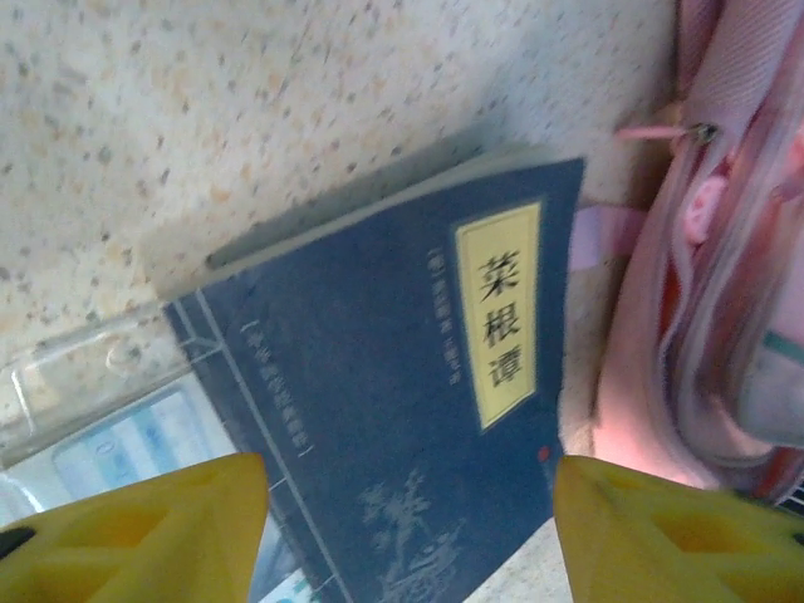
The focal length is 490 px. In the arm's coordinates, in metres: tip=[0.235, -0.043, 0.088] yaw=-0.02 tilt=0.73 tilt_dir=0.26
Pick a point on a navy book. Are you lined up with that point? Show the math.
Navy book: pixel (383, 354)
Spot straight below the gripper: (270, 376)
Offset right in the picture ≈ 0.038 m
Offset up in the picture ≈ -0.002 m
Picture right, in the arm's axes = (cos(yaw), sin(yaw)) = (cos(-0.02), sin(-0.02)) = (1.000, -0.020)
Picture up, in the arm's axes = (-sin(yaw), cos(yaw)) = (0.020, 1.000)
Move = offset right × picture right + offset up × picture up = 0.038 × (1.000, -0.020) + (-0.002) × (0.020, 1.000) = (0.038, -0.003) m
Target = tip + move = (0.235, -0.043) + (0.038, -0.003) = (0.273, -0.046) m
Length of the move = √(0.038² + (-0.003)²) = 0.038 m
Lined up (within 0.02 m)? 0.038 ≥ 0.02, so no
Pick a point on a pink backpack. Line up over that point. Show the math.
Pink backpack: pixel (701, 390)
Spot straight below the gripper: (270, 376)
Offset right in the picture ≈ 0.230 m
Offset up in the picture ≈ -0.064 m
Picture right, in the arm's axes = (cos(yaw), sin(yaw)) = (cos(-0.02), sin(-0.02)) = (1.000, -0.020)
Picture up, in the arm's axes = (-sin(yaw), cos(yaw)) = (0.020, 1.000)
Move = offset right × picture right + offset up × picture up = 0.230 × (1.000, -0.020) + (-0.064) × (0.020, 1.000) = (0.229, -0.069) m
Target = tip + move = (0.235, -0.043) + (0.229, -0.069) = (0.464, -0.112) m
Length of the move = √(0.229² + (-0.069)²) = 0.239 m
Lined up to begin with (within 0.02 m)? 0.239 ≥ 0.02, so no
